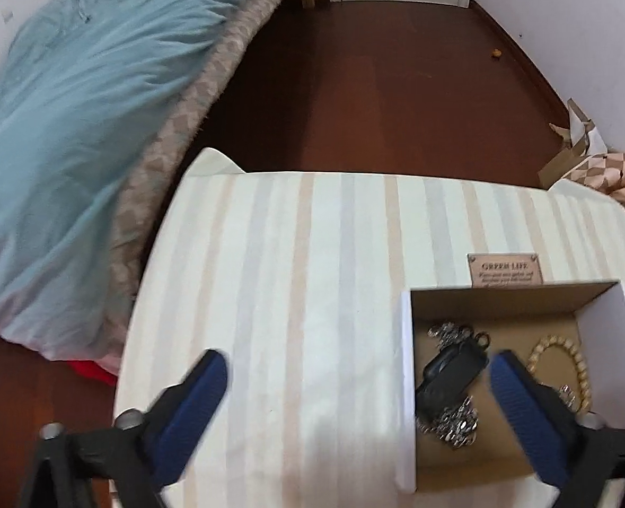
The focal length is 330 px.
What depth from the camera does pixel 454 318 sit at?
0.747ft

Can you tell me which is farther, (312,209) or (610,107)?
(610,107)

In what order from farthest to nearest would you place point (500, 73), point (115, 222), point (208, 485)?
point (500, 73)
point (115, 222)
point (208, 485)

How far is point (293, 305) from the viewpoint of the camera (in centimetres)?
26.8

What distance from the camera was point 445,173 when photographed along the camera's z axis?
89.1 centimetres

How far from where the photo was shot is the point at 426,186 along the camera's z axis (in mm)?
307

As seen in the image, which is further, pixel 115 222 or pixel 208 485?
pixel 115 222

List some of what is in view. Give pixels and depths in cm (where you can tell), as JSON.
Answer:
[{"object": "small brown label plate", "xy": [505, 269], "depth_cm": 25.6}, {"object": "teal blanket", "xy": [63, 136]}, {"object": "gold bead bracelet", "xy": [564, 362]}, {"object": "open cardboard box", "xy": [408, 375], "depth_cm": 16.3}]

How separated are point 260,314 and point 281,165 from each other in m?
0.778

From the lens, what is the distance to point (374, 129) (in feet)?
3.305

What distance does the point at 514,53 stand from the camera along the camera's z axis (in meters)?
1.194

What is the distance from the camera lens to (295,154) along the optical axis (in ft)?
3.247

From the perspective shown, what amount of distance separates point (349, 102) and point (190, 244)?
0.982 metres

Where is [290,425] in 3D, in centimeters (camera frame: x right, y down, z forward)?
(-2.0, 12.9, 22.3)

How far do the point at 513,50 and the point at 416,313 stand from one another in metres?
1.739

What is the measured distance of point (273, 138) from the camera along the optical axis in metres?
1.038

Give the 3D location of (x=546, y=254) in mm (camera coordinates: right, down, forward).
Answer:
(225, 0, 256)

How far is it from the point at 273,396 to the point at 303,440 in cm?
4.1
